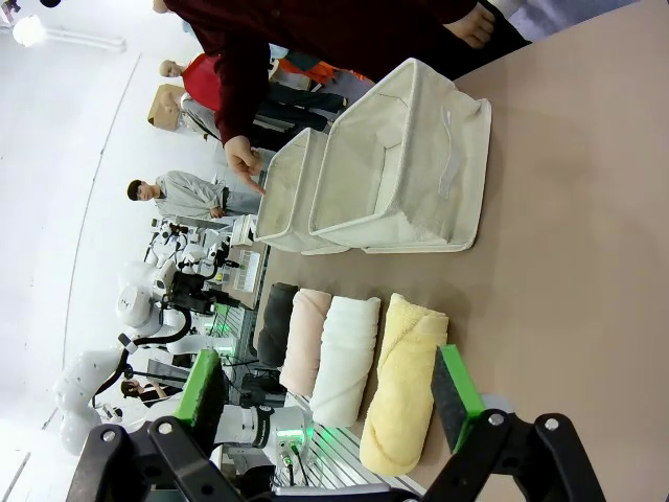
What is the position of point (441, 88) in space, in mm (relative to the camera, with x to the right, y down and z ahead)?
(138, -221, 448)

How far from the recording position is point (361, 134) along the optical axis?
0.681 metres

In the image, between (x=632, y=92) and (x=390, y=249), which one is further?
(x=390, y=249)

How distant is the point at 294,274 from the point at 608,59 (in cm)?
86.0

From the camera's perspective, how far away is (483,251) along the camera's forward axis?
440mm

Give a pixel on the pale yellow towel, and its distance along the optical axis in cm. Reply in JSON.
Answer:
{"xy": [407, 388], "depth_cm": 42.4}

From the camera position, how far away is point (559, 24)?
3.618 feet

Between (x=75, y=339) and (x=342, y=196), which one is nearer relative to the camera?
(x=342, y=196)

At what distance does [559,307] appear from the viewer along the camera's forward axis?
0.328 meters

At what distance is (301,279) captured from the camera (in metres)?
0.956

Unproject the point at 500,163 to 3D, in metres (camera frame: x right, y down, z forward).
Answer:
(0.208, -0.120, 0.440)

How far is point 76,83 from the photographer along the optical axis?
159.60 inches

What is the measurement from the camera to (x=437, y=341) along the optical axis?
0.430 meters

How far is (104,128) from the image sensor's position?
4.347 metres

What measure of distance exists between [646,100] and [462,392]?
364mm

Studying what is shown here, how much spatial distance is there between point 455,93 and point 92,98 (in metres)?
5.533

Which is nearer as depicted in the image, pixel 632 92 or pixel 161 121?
pixel 632 92

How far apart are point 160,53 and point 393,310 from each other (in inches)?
220.66
